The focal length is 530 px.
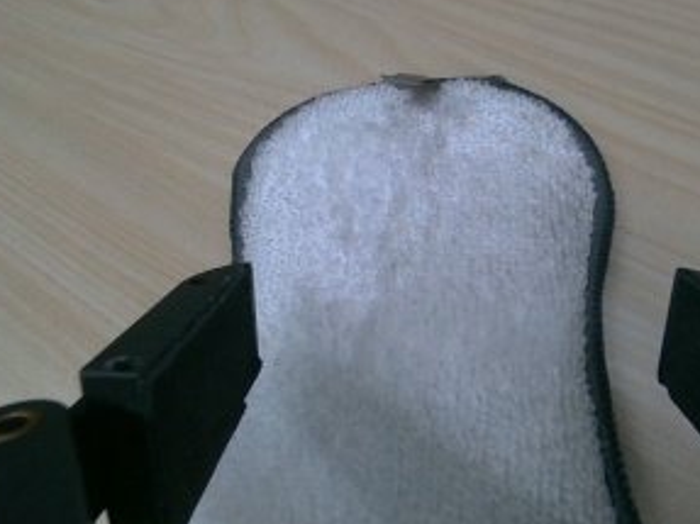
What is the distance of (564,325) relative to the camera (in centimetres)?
12.3

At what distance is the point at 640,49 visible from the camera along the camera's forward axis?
156 millimetres

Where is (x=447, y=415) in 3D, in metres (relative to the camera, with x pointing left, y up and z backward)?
(-0.022, -0.035, -0.119)

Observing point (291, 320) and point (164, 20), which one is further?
point (164, 20)

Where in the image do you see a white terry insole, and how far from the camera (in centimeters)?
(428,327), 12.8 centimeters

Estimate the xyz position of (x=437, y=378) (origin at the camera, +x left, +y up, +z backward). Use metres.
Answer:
(-0.021, -0.027, -0.123)

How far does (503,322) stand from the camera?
125 mm

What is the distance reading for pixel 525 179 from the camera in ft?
0.47

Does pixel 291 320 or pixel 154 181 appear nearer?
pixel 291 320

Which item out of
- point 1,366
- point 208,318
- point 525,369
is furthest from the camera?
point 1,366

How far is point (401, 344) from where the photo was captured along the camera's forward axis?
0.421ft

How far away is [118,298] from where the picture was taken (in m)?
0.15

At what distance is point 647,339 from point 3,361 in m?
0.17

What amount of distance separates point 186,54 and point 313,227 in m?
0.09

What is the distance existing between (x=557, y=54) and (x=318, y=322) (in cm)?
11.2

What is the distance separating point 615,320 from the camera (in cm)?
12.3

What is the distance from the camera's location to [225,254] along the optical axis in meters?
0.15

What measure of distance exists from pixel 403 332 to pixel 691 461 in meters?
0.07
